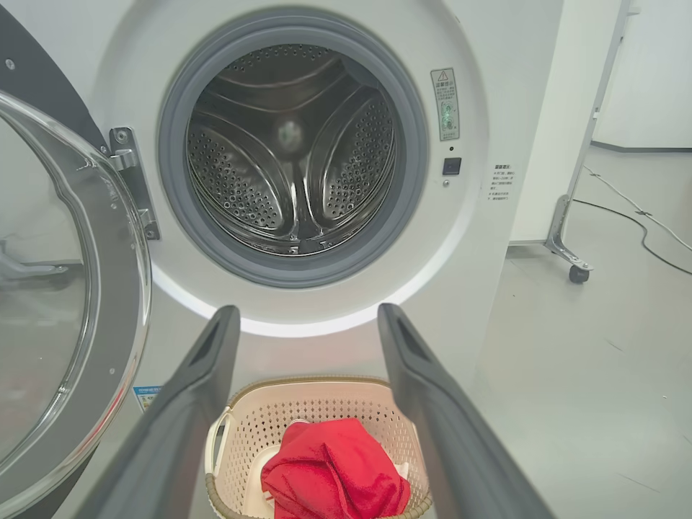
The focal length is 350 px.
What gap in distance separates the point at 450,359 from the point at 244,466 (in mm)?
337

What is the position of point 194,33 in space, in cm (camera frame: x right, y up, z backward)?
(-14.5, 22.0, -31.8)

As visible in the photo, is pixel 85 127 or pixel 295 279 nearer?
pixel 85 127

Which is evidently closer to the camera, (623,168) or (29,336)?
(29,336)

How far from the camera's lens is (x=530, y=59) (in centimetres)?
36.8

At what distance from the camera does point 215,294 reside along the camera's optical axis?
45.6 cm

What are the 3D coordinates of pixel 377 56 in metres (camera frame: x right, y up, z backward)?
(0.032, 0.205, -0.355)

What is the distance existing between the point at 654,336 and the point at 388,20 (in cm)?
93.1

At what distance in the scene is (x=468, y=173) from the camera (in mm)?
432

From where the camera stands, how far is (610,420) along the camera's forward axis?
2.114 ft

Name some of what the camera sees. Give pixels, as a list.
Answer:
- bare perforated steel drum [288, 144]

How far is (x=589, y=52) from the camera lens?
89.3 cm

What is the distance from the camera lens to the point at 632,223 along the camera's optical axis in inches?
57.85

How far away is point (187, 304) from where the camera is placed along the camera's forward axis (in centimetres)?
43.6

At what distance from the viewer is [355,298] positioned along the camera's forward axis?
495 mm

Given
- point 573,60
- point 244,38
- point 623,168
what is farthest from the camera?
point 623,168

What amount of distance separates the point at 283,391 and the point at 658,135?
3.247 meters

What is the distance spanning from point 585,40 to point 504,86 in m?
0.735
